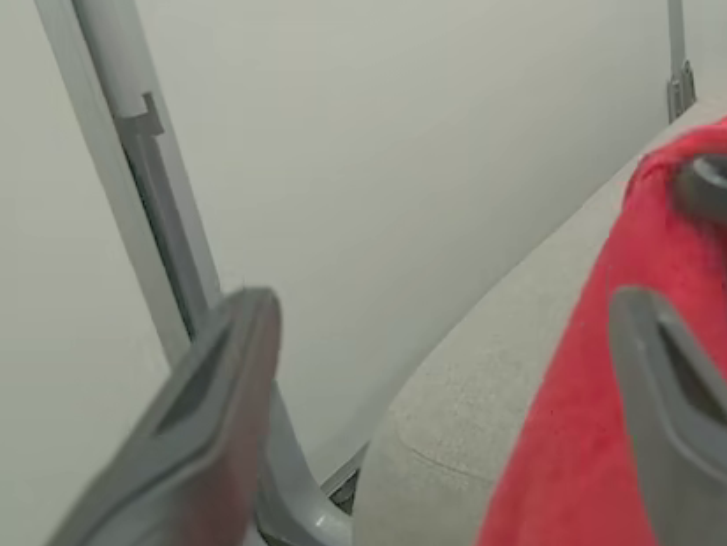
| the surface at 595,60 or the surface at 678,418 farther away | surface at 595,60 |
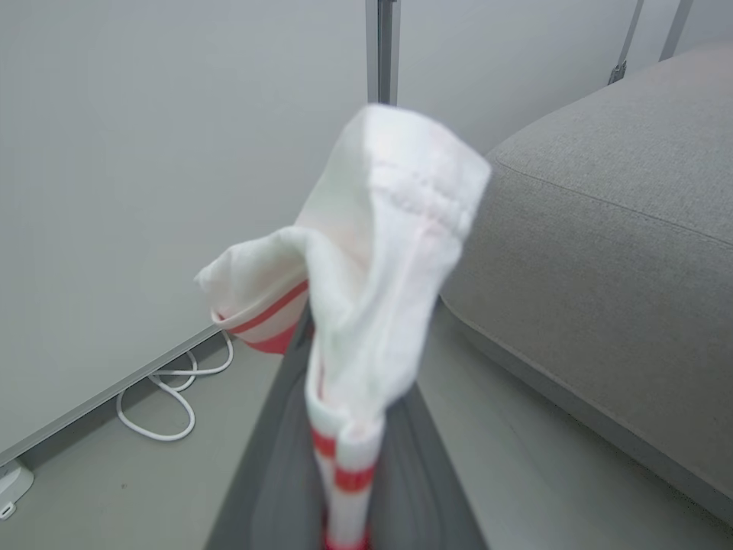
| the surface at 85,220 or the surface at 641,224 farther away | surface at 85,220 |
